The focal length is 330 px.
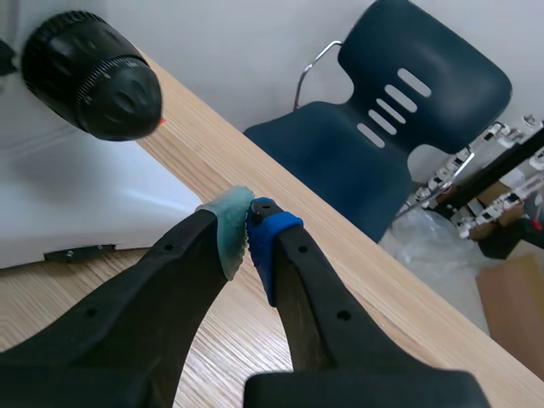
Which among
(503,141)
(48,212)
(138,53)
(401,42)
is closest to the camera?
(138,53)

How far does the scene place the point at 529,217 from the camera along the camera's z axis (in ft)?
5.155

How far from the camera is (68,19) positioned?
0.528 feet

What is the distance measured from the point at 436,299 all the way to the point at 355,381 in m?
0.367

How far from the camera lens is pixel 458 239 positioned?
5.486 ft

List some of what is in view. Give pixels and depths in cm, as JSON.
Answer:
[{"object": "dark blue chair", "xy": [408, 127], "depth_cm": 103.0}]

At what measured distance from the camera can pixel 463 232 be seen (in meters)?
1.616

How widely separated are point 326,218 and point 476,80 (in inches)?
29.10

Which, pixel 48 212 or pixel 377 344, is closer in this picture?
pixel 377 344

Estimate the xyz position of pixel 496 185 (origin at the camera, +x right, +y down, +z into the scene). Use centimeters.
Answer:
(98.4, -7.4, 147.6)

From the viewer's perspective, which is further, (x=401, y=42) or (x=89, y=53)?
(x=401, y=42)

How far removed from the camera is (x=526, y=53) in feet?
3.513

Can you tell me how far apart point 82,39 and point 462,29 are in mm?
1160

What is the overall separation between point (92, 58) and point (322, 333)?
167mm

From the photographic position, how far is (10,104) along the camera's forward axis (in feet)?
0.574

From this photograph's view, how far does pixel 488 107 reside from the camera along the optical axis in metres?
0.839

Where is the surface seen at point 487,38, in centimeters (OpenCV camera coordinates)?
(65.7, -51.2, 102.6)

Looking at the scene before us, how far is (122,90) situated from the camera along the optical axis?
6.41 inches
